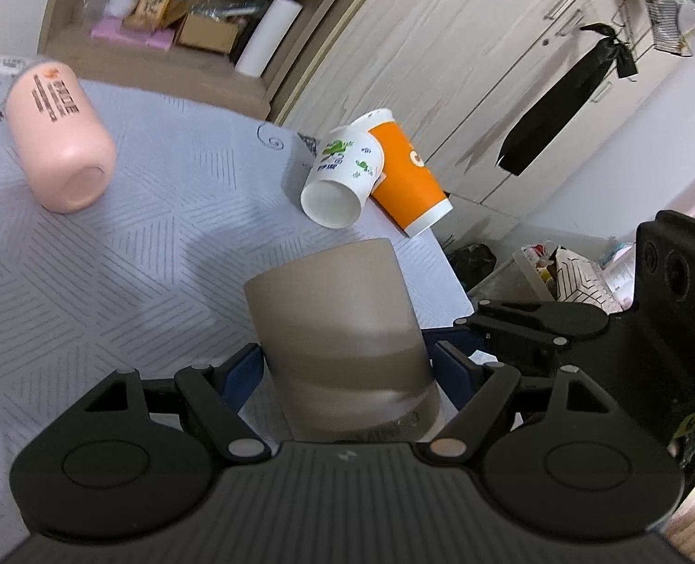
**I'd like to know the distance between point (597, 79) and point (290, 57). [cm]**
Roughly 69.1 cm.

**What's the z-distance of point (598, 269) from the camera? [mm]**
Roughly 749 mm.

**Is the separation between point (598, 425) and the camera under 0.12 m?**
Yes.

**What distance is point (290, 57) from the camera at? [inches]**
Roughly 21.4 in.

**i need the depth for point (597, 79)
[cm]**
Roughly 52.8 cm.

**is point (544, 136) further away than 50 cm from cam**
Yes.

